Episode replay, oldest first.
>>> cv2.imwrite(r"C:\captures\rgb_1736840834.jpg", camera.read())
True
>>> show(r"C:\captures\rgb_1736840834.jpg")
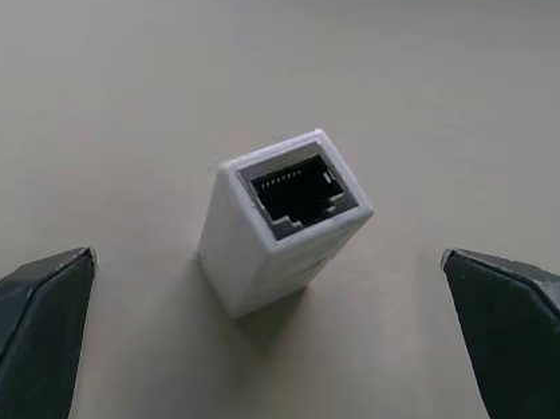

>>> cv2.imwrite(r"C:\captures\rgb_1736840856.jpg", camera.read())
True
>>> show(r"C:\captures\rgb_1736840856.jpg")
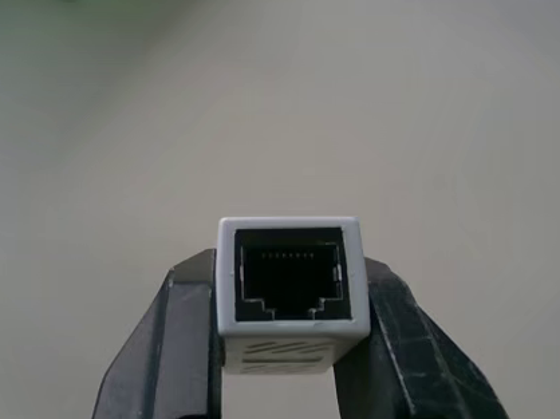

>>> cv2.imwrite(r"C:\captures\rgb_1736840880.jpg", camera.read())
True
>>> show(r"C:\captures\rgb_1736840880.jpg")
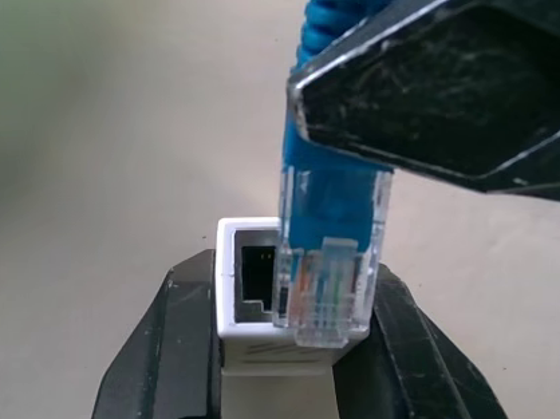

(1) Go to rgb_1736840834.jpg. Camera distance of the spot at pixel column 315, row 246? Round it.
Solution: It's roughly 9 cm from the lens.
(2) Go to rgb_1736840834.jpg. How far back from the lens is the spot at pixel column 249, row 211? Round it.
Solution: Roughly 8 cm.
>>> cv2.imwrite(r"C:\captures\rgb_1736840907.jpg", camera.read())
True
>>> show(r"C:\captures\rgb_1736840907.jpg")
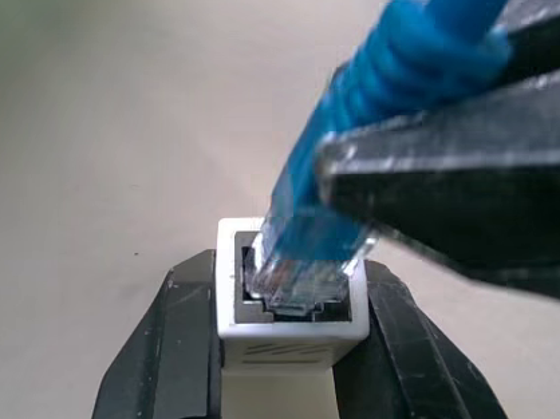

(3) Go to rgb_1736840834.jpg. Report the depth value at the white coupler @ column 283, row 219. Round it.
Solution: Roughly 8 cm from the viewpoint.
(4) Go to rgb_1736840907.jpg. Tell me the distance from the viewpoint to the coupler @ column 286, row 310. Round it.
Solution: 7 cm, roughly.
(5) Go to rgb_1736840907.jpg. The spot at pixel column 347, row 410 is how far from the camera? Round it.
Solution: Estimated at 8 cm.
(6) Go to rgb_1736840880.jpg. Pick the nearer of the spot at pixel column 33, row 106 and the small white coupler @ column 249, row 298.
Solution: Should be the small white coupler @ column 249, row 298.
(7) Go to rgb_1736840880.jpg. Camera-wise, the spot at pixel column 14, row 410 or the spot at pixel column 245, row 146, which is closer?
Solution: The spot at pixel column 14, row 410 is closer to the camera.
